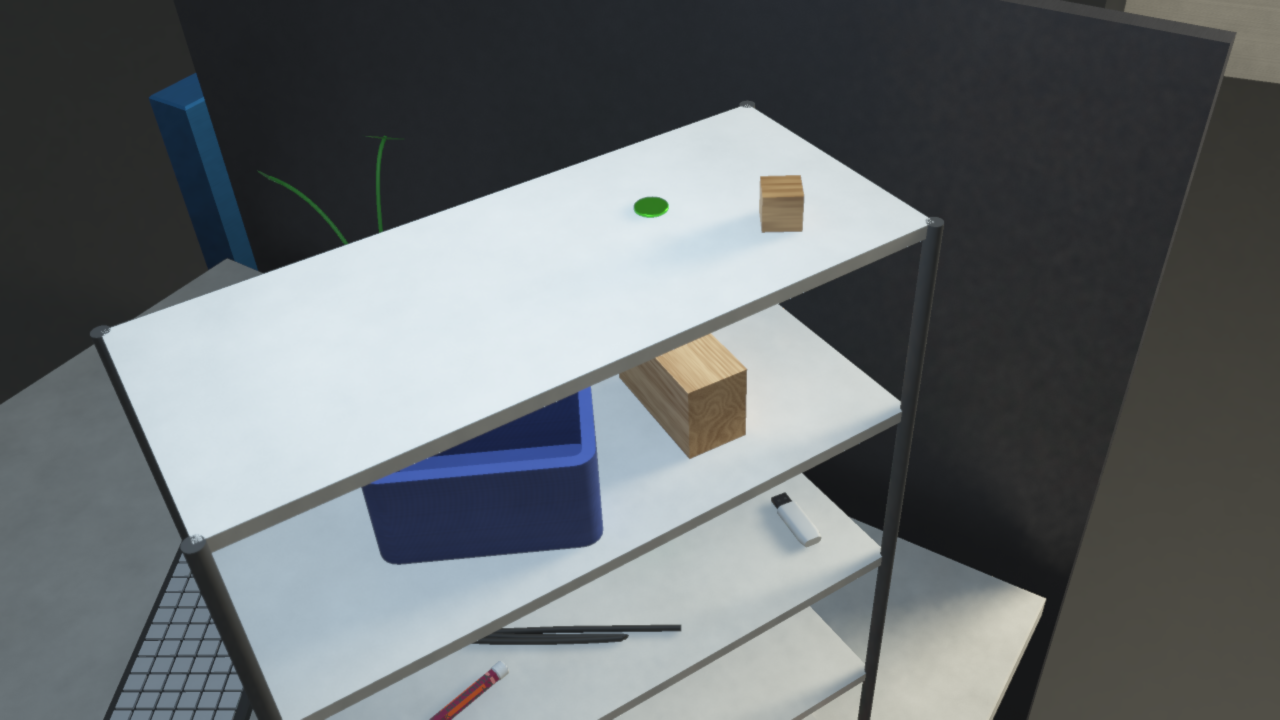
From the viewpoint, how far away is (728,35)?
3.296 ft

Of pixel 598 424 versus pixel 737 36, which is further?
pixel 737 36

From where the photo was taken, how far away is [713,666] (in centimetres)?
89.2

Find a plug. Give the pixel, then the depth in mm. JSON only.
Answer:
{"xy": [796, 520], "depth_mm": 812}

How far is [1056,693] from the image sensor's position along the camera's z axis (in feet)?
5.874

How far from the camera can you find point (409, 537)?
2.023 ft

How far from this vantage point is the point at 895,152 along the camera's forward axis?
0.977m

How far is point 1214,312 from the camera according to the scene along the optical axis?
2.500m

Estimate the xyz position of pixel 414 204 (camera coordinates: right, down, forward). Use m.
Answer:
(-0.274, -0.189, 1.393)

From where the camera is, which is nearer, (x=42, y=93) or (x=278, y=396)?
(x=278, y=396)

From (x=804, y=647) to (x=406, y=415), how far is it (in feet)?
1.613

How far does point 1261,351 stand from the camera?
2.394 meters

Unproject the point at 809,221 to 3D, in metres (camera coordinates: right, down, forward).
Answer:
(0.093, -0.076, 0.628)

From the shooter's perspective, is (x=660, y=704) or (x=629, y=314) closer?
(x=629, y=314)

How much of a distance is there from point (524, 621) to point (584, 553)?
0.158m

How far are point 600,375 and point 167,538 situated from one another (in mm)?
848

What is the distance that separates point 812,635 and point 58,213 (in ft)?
9.089

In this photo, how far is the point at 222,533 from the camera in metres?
0.471
